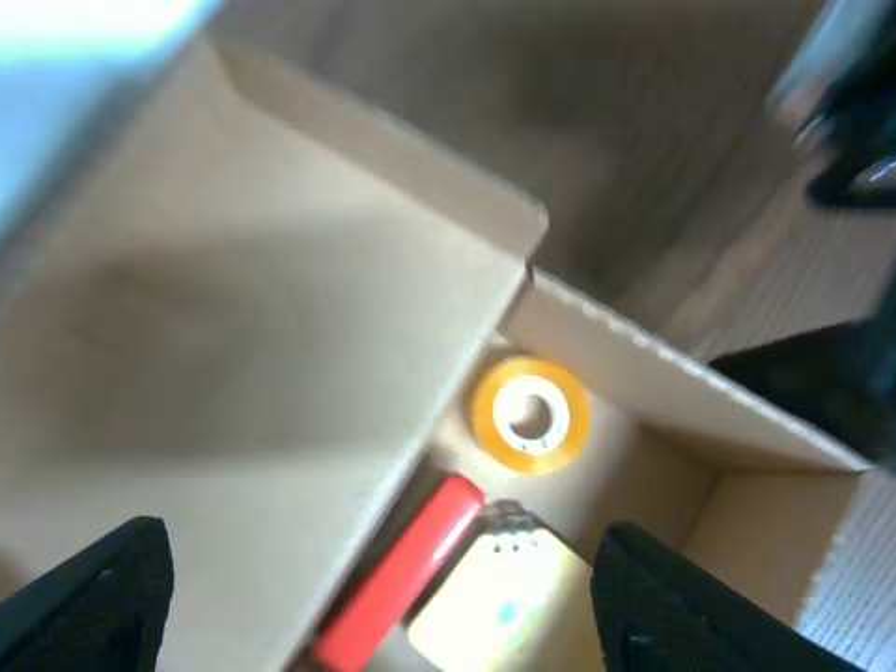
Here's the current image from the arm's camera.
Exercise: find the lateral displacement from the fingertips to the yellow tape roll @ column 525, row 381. Just about 7.6 cm to the right.
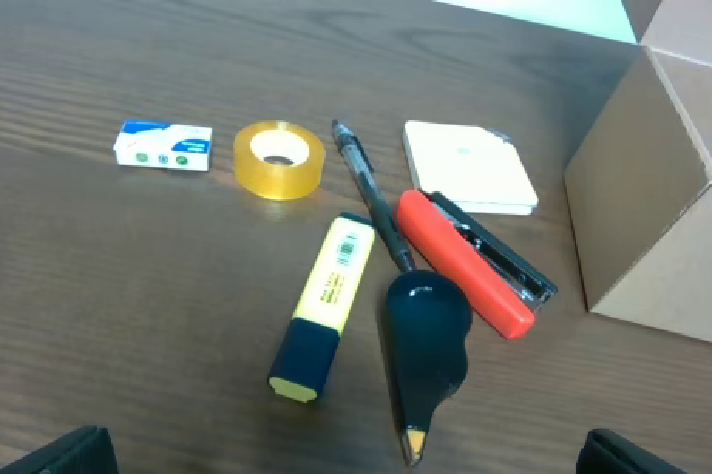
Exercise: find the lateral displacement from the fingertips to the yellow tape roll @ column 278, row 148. Just about 3.9 cm to the left.
